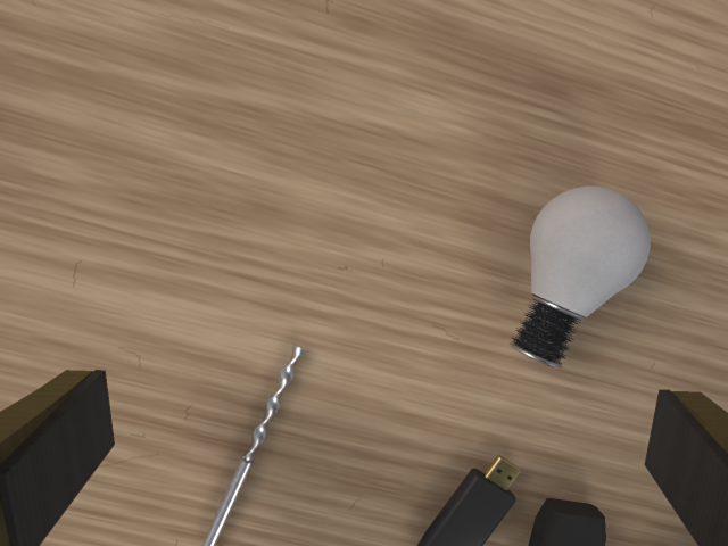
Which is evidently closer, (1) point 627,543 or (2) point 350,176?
(2) point 350,176

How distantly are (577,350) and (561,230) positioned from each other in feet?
0.142

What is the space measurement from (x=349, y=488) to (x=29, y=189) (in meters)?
0.111

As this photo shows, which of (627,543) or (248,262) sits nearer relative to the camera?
(248,262)

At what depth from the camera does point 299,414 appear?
15.8 centimetres

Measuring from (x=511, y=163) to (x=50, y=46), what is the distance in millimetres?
114

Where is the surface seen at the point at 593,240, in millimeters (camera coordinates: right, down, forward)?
(50, -7, 131)

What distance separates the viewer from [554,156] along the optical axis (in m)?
0.154

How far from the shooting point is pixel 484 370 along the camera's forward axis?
16.1cm

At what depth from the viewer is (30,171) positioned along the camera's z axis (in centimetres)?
14.2

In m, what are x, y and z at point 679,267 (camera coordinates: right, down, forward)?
(0.085, -0.001, 0.161)

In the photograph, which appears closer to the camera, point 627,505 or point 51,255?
point 51,255

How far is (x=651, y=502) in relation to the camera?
17.1cm

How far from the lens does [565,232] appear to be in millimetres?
134

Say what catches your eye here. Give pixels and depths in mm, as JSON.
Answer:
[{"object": "plug", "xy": [474, 506], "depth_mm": 160}, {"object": "bulb", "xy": [578, 265], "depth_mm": 133}]

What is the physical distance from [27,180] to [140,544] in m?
0.097

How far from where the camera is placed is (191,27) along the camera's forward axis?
0.141 metres

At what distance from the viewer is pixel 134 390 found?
0.501ft
